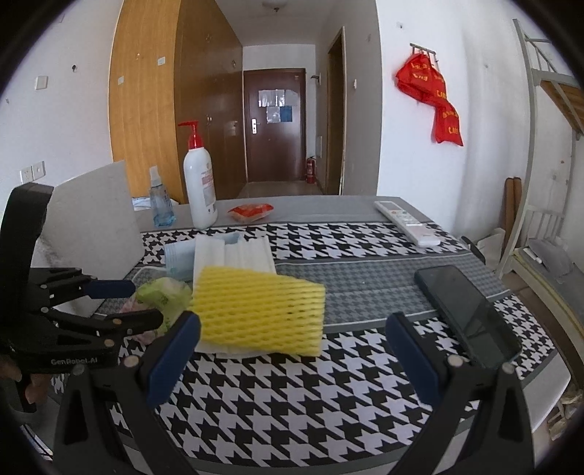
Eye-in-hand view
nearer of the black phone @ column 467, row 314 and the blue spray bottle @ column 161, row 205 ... the black phone
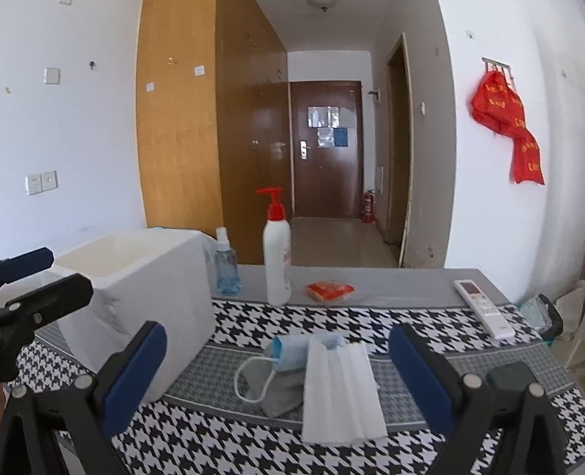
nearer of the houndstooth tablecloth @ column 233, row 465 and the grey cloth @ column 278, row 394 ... the houndstooth tablecloth
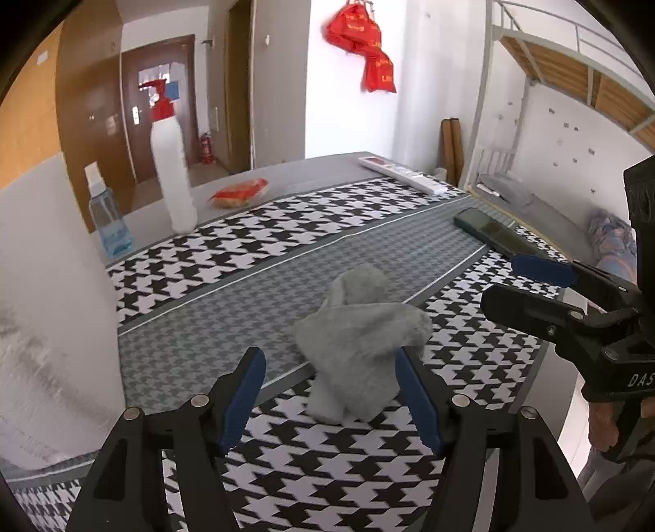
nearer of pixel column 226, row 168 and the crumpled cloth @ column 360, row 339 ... the crumpled cloth @ column 360, row 339
